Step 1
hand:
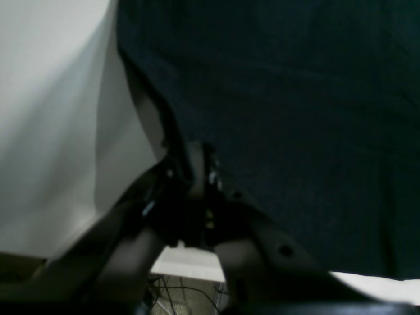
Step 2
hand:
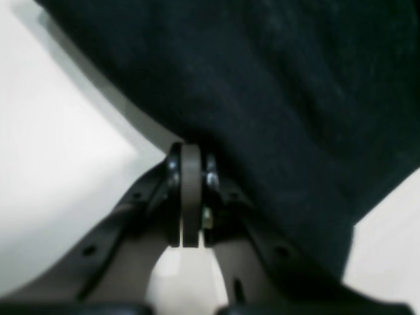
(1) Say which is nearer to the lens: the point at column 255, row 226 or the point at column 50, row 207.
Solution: point at column 255, row 226
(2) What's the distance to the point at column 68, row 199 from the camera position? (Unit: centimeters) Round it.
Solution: 11
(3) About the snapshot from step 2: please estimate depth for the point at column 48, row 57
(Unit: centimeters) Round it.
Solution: 11
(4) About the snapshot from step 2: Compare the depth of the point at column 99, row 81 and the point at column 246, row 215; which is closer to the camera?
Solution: point at column 246, row 215
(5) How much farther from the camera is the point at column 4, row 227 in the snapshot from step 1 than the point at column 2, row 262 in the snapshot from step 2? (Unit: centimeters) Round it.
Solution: 3
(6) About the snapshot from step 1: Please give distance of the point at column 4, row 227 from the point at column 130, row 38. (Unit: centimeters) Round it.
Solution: 15
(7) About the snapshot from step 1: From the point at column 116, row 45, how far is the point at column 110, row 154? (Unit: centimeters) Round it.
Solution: 8
